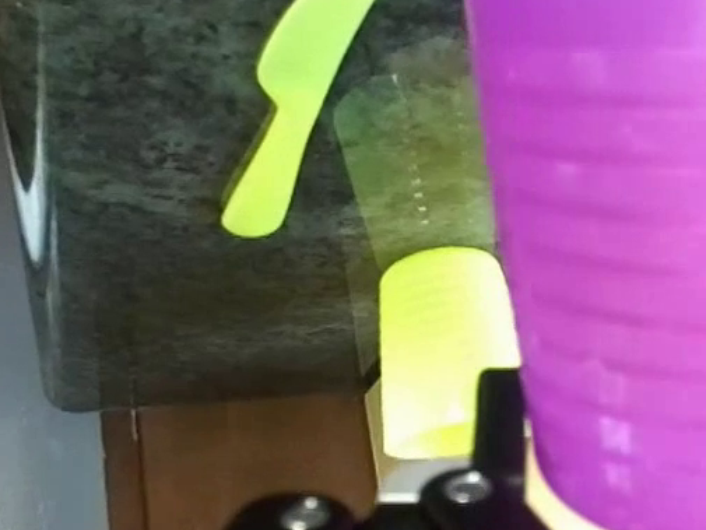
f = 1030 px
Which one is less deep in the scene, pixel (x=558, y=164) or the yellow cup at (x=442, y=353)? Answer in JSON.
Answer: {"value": "pixel (x=558, y=164)"}
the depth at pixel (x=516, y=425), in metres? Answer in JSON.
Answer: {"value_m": 0.140}
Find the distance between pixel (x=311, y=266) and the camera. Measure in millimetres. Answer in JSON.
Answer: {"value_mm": 477}
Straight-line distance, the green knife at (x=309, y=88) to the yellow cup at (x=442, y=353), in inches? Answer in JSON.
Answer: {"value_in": 6.2}
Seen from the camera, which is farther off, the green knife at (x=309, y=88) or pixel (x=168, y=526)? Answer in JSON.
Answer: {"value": "pixel (x=168, y=526)"}
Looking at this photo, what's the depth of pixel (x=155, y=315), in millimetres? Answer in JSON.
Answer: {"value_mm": 510}
